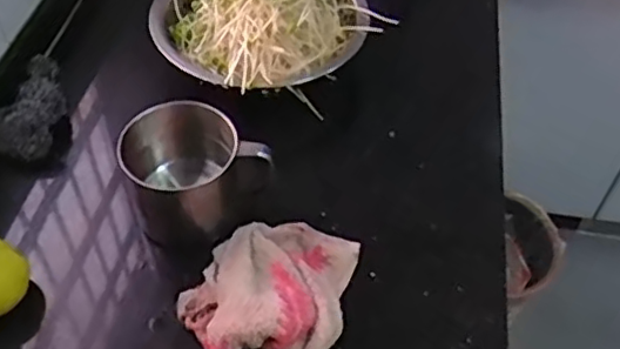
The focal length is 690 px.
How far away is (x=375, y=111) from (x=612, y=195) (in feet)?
3.888

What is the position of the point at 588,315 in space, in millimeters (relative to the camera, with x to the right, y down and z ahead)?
(614, 310, 1568)

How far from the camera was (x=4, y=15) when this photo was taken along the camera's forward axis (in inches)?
32.38

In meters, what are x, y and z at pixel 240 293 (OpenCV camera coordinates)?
(-0.064, 0.107, 0.634)

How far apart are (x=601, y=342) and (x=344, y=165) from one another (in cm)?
103.5

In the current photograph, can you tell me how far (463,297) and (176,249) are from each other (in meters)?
0.288

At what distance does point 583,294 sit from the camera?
1.598 metres

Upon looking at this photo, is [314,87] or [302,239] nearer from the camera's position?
[302,239]

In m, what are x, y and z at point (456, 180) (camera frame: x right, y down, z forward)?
(0.166, 0.006, 0.797)

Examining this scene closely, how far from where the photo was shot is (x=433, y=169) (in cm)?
80.1

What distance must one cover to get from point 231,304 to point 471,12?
2.047ft

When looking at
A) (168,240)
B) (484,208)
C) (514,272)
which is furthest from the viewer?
(514,272)

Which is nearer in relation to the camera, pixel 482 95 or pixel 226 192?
pixel 226 192

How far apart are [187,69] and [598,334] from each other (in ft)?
3.868

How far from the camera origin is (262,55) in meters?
0.800

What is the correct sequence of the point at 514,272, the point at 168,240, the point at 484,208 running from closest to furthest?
the point at 168,240 → the point at 484,208 → the point at 514,272

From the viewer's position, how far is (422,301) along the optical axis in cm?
69.4

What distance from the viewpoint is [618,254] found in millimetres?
1679

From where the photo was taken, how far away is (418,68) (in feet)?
2.843

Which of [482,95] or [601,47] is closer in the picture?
[482,95]

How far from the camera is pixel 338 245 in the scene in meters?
0.722

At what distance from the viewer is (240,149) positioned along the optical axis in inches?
26.80

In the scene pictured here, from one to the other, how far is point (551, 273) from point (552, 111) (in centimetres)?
44.7
